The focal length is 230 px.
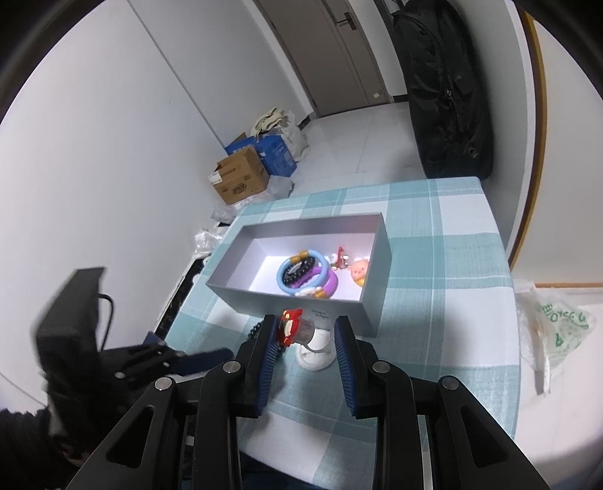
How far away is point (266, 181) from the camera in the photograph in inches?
47.99

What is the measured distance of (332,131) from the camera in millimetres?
1779

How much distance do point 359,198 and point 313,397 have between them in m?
0.277

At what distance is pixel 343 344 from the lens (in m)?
0.094

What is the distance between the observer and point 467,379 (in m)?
0.134

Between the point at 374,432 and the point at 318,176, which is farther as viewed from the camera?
the point at 318,176

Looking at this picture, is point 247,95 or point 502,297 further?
point 247,95

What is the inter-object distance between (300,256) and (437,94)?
1.220ft

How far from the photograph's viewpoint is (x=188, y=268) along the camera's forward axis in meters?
1.118

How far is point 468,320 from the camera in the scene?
0.537 feet

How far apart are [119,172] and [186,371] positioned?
42.17 inches

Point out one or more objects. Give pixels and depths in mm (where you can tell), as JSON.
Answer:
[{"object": "plastic bag", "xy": [553, 324]}, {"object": "black bag", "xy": [448, 91], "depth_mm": 260}, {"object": "clear ring", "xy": [296, 328]}, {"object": "box", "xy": [301, 297]}]

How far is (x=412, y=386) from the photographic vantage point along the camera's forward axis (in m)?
0.065

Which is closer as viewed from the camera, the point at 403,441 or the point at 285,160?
the point at 403,441

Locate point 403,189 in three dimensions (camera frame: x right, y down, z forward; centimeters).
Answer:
(14.1, -10.7, 31.2)

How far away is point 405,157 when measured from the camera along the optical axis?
1.124m

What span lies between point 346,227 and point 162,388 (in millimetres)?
214

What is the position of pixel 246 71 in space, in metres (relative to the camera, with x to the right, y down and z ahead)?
(-0.494, -1.532, 1.360)
